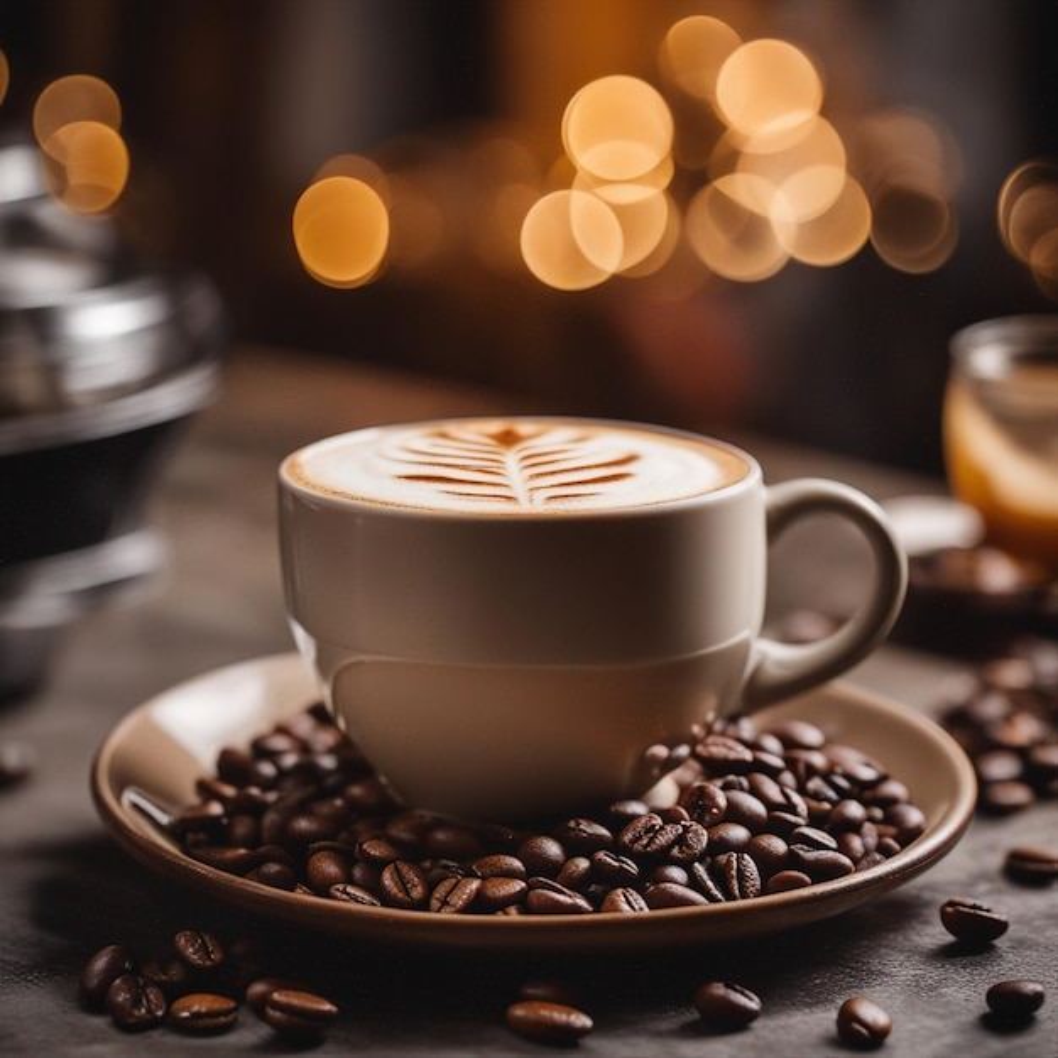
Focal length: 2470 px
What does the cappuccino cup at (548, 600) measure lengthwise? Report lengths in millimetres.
Around 106 millimetres.
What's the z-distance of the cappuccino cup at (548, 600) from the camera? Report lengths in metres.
Around 0.414 metres.
